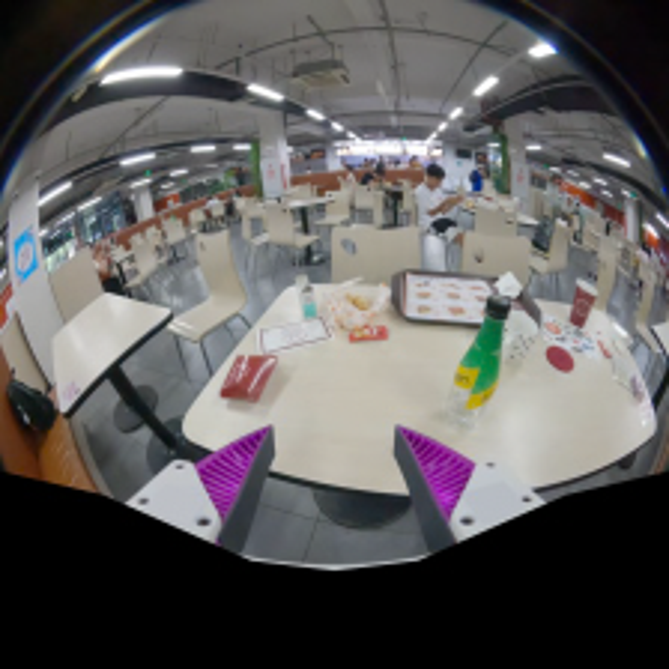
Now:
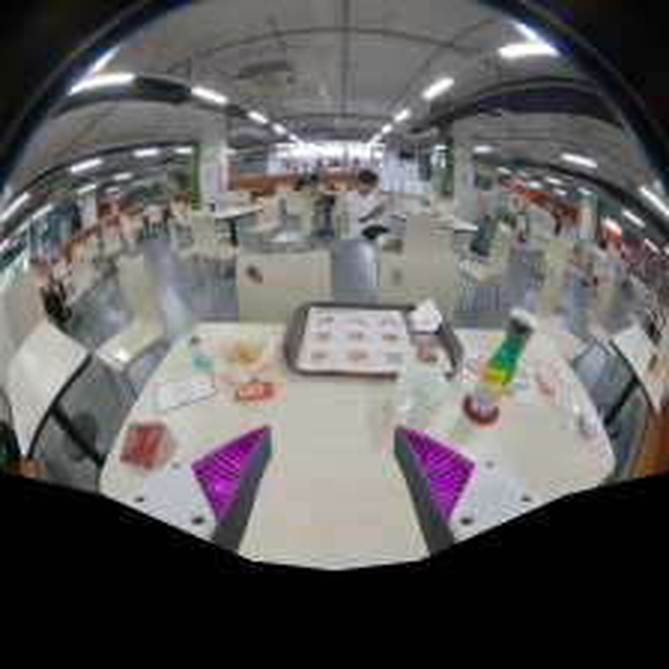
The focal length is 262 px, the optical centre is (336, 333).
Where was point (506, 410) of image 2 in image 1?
[578, 363]
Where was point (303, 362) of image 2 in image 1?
[410, 313]
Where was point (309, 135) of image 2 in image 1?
[366, 133]
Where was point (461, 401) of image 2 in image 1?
[545, 351]
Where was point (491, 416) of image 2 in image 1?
[567, 365]
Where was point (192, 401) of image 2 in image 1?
[305, 342]
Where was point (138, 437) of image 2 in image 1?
[249, 368]
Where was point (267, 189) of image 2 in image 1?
[331, 184]
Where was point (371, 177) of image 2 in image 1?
[438, 171]
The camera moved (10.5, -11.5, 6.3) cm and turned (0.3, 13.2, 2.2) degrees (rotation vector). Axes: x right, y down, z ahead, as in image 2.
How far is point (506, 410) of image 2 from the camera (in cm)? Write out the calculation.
Match in image 1: (578, 363)
Lens distortion: too large to triangulate
Depth ≈ 45.6 cm
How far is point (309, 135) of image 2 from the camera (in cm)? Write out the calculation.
Match in image 1: (366, 133)
Lens distortion: too large to triangulate
Depth ≈ 585.5 cm
